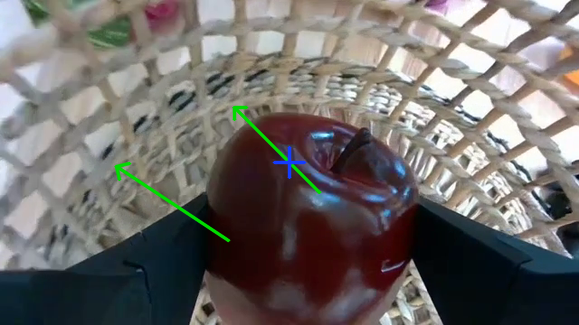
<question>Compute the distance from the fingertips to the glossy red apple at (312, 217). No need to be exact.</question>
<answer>~3 cm</answer>
